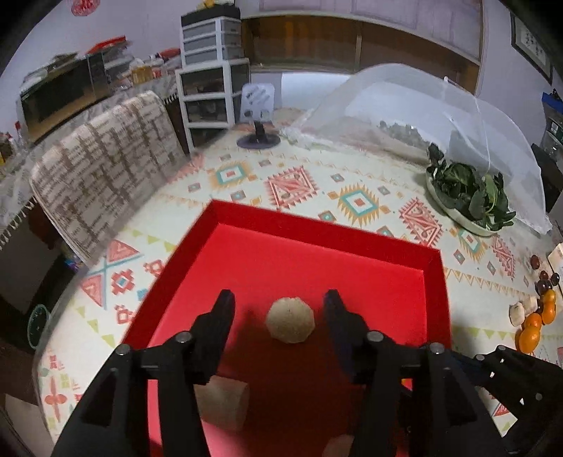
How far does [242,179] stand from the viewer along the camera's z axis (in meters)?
0.29

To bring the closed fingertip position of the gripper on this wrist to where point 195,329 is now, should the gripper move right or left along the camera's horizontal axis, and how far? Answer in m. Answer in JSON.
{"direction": "left", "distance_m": 0.038}

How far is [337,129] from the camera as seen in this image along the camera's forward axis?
0.35m

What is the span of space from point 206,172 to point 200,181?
25 millimetres

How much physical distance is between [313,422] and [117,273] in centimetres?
23.3

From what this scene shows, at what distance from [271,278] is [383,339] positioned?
123 mm

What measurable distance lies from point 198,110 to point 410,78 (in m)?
1.28

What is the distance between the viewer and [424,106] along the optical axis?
1.075 ft

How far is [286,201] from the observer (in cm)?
26.0

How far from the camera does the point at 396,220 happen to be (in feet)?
0.79

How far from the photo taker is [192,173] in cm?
30.7

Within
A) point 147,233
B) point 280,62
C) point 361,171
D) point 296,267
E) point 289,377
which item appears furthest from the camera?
point 280,62

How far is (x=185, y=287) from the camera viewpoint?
17.7 cm

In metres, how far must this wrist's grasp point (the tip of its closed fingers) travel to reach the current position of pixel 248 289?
0.06

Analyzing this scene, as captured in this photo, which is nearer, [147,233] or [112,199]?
[147,233]

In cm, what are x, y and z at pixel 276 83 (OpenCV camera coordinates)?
(-2.0, -101.4, 115.4)

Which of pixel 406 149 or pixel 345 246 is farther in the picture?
pixel 406 149

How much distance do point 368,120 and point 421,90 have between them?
16.7 centimetres

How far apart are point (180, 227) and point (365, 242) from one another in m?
0.20

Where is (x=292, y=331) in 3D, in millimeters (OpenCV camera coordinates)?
(8, 62, 135)

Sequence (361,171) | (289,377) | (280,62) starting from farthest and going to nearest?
(280,62) → (361,171) → (289,377)

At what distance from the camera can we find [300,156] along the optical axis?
1.100ft

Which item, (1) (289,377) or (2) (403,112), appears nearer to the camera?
(1) (289,377)

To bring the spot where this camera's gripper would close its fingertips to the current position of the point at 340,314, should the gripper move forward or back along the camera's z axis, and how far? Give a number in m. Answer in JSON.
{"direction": "back", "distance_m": 0.032}

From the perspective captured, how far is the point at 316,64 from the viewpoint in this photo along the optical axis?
1060 millimetres

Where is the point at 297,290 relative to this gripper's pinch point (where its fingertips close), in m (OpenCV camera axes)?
(0.015, 0.010, 0.048)

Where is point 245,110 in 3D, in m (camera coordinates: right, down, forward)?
(-0.059, -0.218, 0.320)
